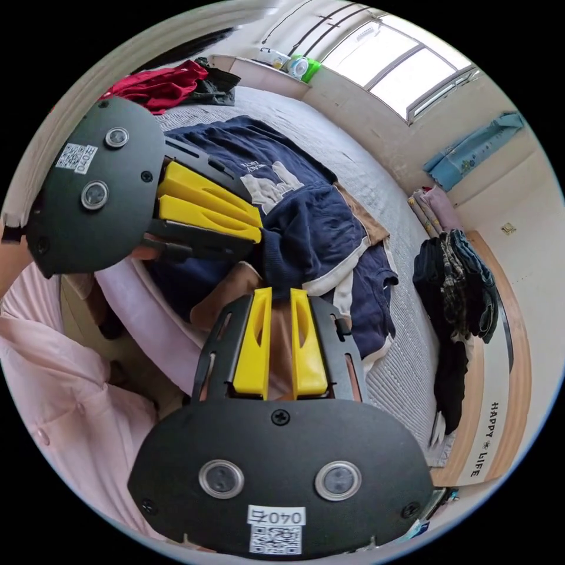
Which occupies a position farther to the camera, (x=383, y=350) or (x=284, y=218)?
(x=383, y=350)

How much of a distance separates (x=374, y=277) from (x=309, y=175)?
0.934 ft

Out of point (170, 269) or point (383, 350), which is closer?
point (170, 269)

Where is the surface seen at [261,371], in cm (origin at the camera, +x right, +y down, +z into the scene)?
(-0.9, 3.5, 6.4)

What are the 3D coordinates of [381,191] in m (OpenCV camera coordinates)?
(0.528, -0.514, 0.691)

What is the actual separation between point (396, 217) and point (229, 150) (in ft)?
2.546

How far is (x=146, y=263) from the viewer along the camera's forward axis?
14.0 centimetres

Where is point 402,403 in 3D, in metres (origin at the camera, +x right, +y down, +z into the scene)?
(0.258, 0.245, 0.244)

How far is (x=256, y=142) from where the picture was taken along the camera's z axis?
0.958 ft

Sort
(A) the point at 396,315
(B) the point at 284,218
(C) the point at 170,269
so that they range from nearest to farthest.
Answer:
(C) the point at 170,269 → (B) the point at 284,218 → (A) the point at 396,315

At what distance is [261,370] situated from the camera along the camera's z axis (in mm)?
64

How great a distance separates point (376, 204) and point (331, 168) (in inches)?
9.25

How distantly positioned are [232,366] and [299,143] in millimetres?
658

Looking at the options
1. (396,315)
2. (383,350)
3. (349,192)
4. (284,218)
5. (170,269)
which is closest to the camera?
(170,269)

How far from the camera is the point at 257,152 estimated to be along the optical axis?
0.882 ft

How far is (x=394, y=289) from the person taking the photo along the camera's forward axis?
353 mm

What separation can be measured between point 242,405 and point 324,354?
0.137 ft

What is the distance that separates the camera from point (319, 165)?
379 millimetres

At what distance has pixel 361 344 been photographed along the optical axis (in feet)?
0.727

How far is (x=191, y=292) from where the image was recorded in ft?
0.476

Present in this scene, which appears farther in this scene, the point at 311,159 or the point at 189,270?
the point at 311,159

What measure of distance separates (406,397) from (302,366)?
39.3cm

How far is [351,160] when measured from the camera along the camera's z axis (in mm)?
657
